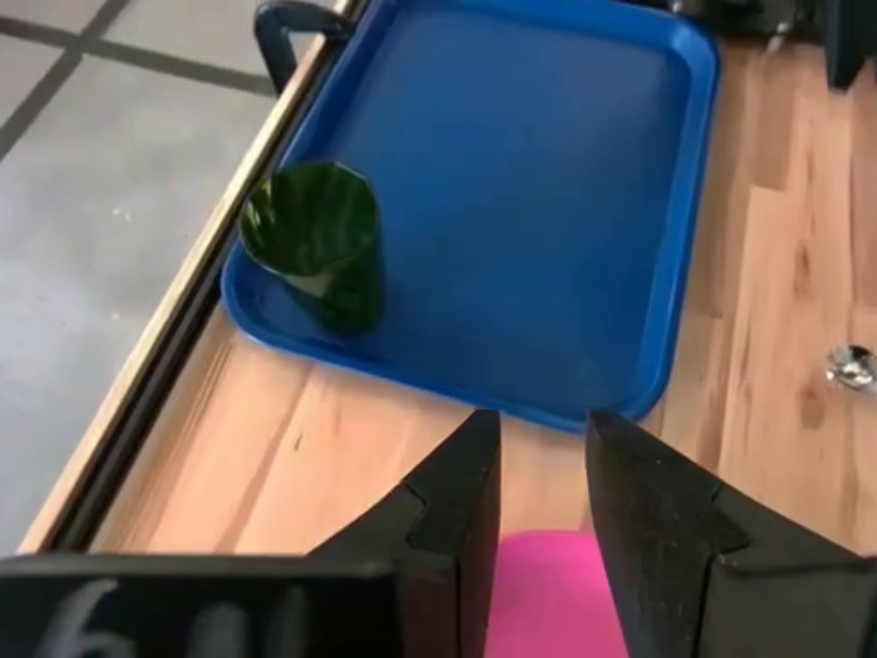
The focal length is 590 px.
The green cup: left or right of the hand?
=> That's left.
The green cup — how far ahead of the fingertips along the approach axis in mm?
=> 323 mm along the approach axis.
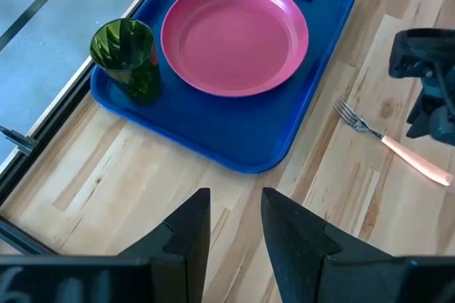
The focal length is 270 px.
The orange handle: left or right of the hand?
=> That's right.
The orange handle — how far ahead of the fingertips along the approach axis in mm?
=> 286 mm along the approach axis.
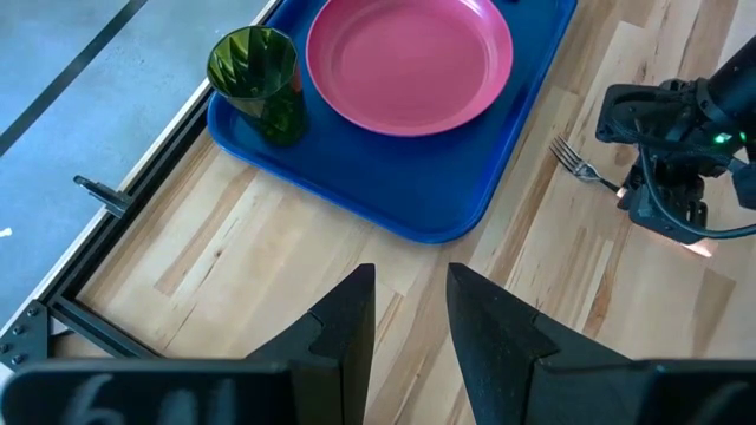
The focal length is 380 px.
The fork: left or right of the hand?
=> That's right.
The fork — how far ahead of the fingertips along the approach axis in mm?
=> 349 mm along the approach axis.
